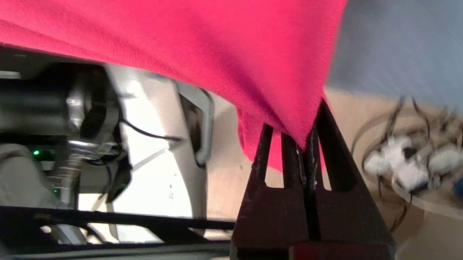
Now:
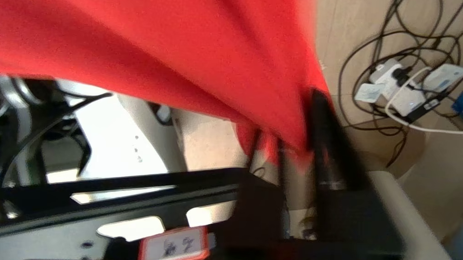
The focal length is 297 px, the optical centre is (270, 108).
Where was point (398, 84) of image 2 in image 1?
[406, 161]
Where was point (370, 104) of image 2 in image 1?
[377, 176]
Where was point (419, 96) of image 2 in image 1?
[424, 175]
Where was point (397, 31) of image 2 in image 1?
[410, 109]
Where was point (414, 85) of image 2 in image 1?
[420, 164]
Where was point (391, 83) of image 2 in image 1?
[399, 160]
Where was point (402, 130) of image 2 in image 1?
[403, 206]
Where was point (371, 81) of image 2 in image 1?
[382, 153]
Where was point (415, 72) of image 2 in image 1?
[422, 148]
